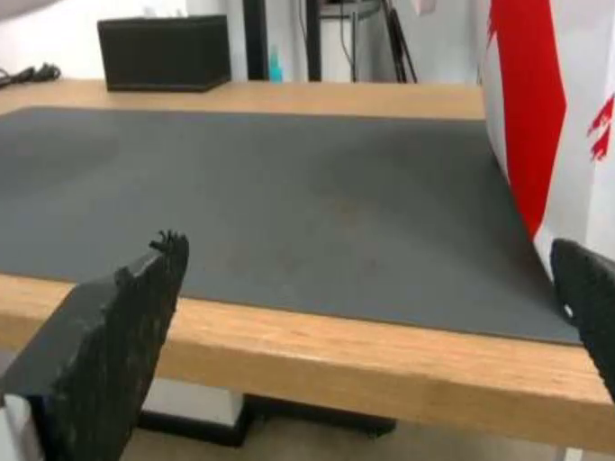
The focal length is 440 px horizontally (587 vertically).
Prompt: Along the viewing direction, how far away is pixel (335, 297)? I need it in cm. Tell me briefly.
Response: 28.6 cm from the camera.

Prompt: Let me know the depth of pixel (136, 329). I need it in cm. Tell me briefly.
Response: Pixel (136, 329) sits about 10.2 cm away.

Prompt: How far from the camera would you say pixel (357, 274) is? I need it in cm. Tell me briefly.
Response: 30.5 cm.

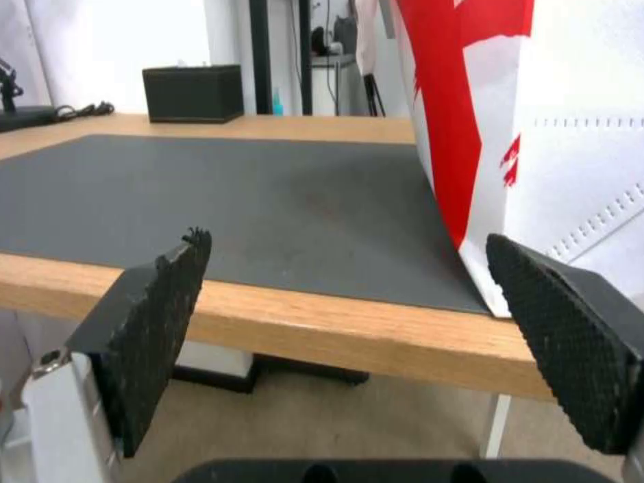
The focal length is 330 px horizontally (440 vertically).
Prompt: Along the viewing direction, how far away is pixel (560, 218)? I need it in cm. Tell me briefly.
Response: 22.7 cm from the camera.

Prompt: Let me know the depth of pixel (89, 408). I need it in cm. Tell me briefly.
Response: Pixel (89, 408) sits about 6.7 cm away.

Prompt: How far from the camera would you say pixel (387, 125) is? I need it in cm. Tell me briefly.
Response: 72.7 cm.

